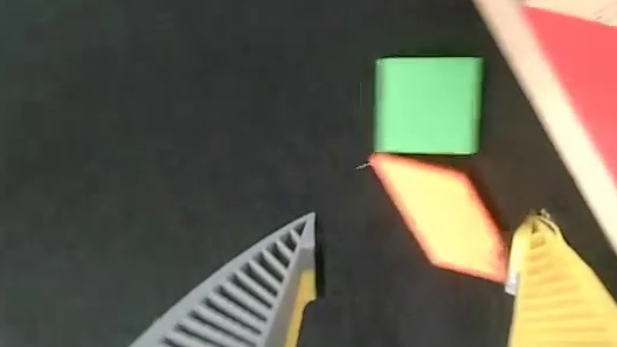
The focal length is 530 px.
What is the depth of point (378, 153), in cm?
20.3
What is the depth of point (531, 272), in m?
0.11
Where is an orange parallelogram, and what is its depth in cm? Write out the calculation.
Pixel: (443, 216)
Endpoints: (411, 159), (486, 279)
Size in pixels = sqrt((486 - 411)**2 + (279 - 159)**2) = 142 px
Real size ~ 5.1 cm
Depth = focal length * real size / size in pixels = 530 * 5.1 / 142 = 19.0 cm
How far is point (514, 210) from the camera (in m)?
0.20
